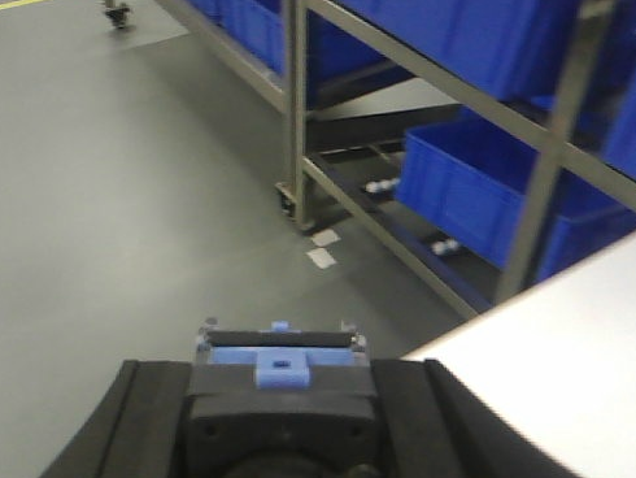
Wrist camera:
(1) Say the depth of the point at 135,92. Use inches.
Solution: 91.7 inches.
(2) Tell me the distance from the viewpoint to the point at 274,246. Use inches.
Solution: 68.4 inches.
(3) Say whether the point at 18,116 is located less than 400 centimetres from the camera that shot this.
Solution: Yes.
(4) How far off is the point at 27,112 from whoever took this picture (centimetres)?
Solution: 221.0 centimetres.
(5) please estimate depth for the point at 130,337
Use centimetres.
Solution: 149.7 centimetres.
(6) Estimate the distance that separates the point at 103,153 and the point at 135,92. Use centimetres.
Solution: 39.5 centimetres.
